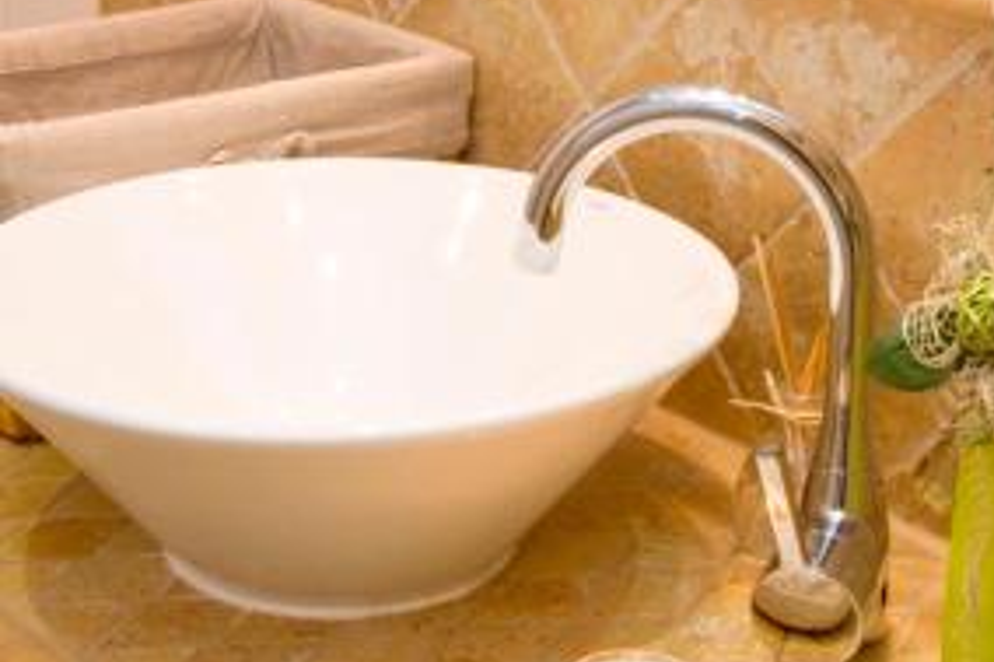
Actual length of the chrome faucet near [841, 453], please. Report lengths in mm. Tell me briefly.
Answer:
Probably 182 mm.
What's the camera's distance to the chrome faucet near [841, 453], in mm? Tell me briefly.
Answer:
1151 mm.
